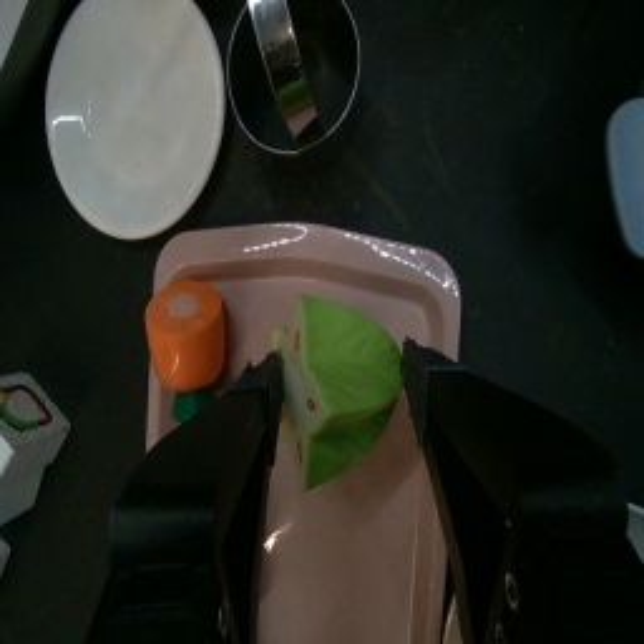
(1) What depth does the camera see the surface at 272,303 at? Report lengths in inches. Round it. Answer in a sentence.
Solution: Relative to the camera, the surface at 272,303 sits at a depth of 8 inches.
(2) From where this photo was taken, how far away is the surface at 368,265? Report lengths in inches. Round it. Answer in a sentence.
Solution: Measured from the camera, the surface at 368,265 is 8 inches away.
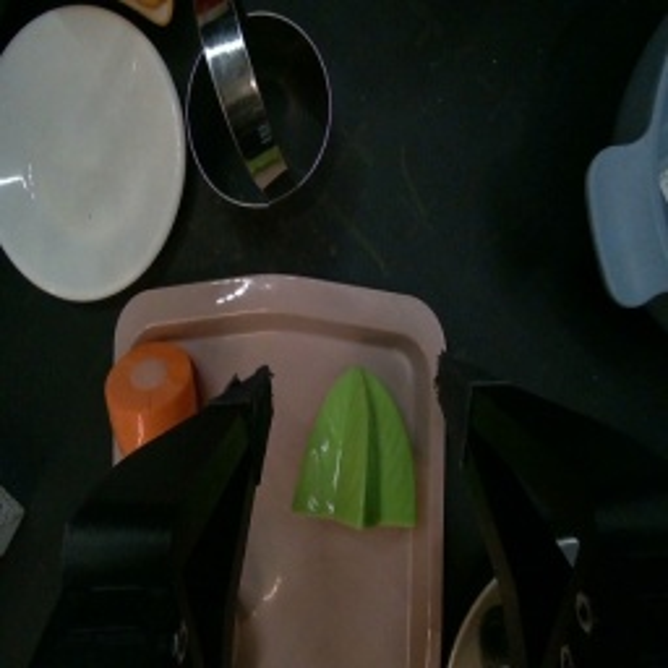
(3) What depth does the camera see the surface at 103,457 at? Report lengths in inches. Round it. Answer in a sentence.
Solution: Relative to the camera, the surface at 103,457 sits at a depth of 9 inches.
